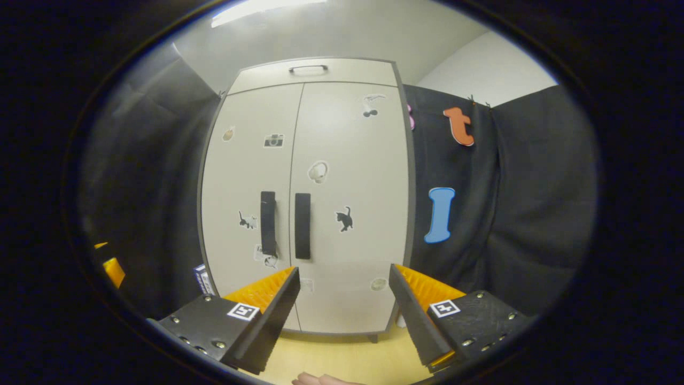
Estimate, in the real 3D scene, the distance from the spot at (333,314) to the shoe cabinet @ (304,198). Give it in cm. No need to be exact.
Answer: 37 cm
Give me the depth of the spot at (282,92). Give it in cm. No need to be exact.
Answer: 36 cm
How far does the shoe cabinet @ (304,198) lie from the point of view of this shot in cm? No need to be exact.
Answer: 32 cm
